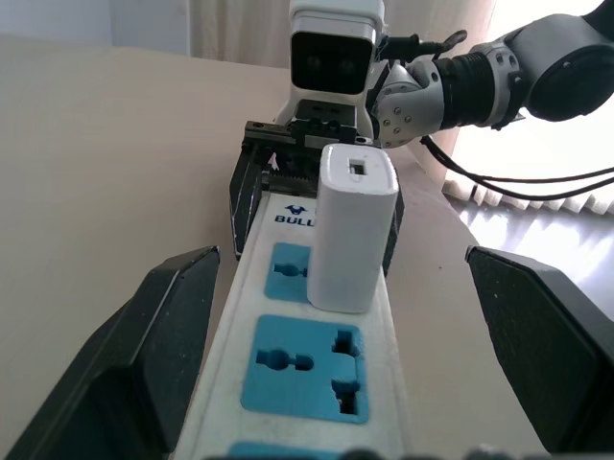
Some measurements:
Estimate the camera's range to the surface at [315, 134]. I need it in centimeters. 21.1 centimeters.
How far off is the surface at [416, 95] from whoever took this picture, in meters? 0.294 meters.
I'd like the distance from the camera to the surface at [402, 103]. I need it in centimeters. 29.6 centimeters.
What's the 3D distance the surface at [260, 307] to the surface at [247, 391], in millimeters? 31 millimeters.
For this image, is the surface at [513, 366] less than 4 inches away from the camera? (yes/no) Yes.
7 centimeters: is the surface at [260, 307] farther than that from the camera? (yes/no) Yes.
